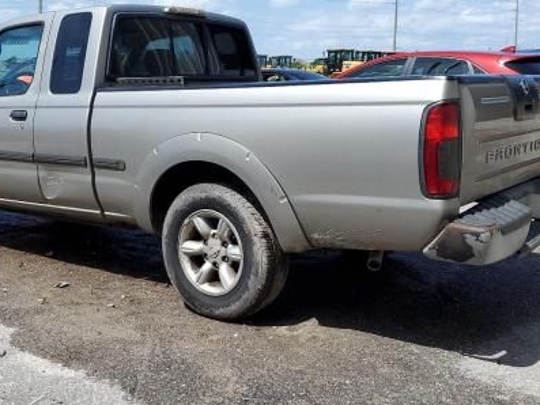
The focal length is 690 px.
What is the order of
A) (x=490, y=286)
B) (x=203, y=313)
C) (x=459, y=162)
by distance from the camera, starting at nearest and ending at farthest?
(x=459, y=162) < (x=203, y=313) < (x=490, y=286)

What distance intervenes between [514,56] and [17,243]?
5.95 m

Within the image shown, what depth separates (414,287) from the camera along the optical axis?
15.9ft

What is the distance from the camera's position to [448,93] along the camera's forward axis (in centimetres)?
318

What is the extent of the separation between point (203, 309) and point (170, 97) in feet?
4.20

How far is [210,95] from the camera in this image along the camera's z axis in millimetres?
3930

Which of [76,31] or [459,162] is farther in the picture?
[76,31]

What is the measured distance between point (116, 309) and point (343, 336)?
1446 mm

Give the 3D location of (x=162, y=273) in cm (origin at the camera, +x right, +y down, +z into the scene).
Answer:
(-81, 53, 518)

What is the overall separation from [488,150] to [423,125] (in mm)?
610

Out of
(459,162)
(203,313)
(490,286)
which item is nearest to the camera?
(459,162)

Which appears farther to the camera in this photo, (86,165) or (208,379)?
(86,165)

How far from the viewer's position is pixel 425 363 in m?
3.59

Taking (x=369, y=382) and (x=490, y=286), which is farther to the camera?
(x=490, y=286)

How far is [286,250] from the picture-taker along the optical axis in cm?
380

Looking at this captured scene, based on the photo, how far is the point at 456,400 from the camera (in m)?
3.18

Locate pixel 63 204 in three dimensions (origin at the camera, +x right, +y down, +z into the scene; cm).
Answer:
(-146, 1, 482)

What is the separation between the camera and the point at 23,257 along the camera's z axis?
5.63 m

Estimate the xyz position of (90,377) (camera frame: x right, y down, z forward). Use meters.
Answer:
(-0.87, 0.85, 3.37)

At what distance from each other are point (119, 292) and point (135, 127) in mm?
1195

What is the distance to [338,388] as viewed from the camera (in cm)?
329

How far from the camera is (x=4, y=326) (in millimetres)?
4020

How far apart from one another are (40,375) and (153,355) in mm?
574
